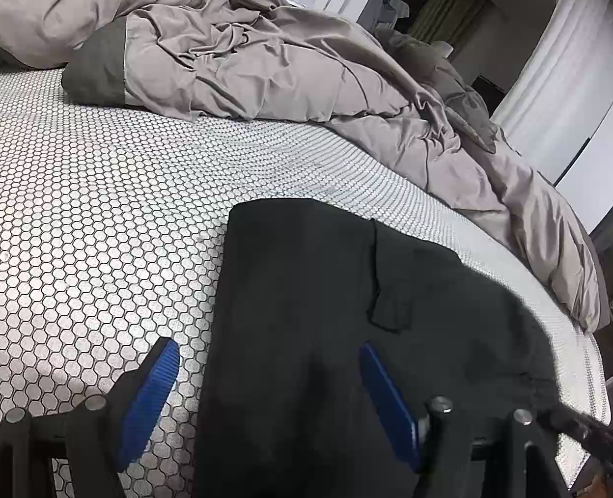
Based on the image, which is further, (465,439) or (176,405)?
(176,405)

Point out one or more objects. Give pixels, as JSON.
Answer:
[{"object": "honeycomb-patterned mattress", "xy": [32, 229]}]

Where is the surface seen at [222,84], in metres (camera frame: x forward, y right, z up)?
(0.435, -0.132, 0.276)

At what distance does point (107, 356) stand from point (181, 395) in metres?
0.058

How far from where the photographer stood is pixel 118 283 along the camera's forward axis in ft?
0.660

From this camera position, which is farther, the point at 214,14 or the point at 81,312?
the point at 214,14

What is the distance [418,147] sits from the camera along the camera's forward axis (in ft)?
2.174

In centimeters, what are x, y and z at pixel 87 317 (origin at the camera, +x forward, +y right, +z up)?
(17.0, -15.5, -4.7)

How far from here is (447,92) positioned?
71.5 cm

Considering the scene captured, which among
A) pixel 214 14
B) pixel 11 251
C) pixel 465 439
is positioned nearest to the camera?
pixel 465 439

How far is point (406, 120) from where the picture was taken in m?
0.669

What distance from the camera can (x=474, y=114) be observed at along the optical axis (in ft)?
2.318

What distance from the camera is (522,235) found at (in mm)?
678

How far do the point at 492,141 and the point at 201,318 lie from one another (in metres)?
0.859

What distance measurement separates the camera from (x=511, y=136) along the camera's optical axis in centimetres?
173.1

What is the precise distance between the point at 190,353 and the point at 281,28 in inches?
30.42

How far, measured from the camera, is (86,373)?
0.145 metres

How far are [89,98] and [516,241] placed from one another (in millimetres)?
995
